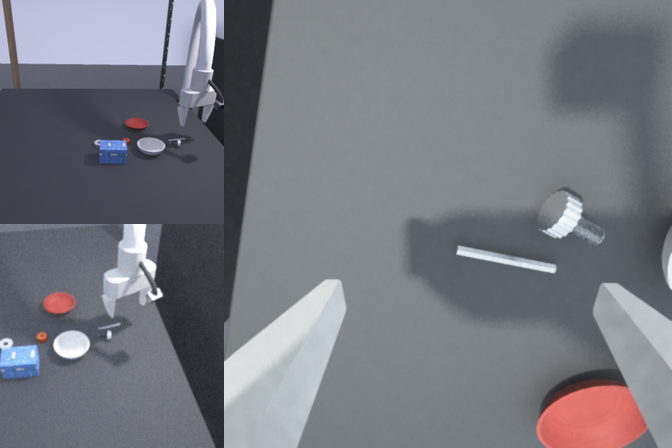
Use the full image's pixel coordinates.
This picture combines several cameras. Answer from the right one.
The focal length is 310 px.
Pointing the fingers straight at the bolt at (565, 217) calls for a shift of 60 mm right and 5 mm up.
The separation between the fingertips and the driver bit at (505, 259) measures 98 mm.
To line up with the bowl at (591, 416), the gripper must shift right.
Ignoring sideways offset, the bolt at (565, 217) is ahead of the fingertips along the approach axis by 64 mm.
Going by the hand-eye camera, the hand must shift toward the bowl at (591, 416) down.
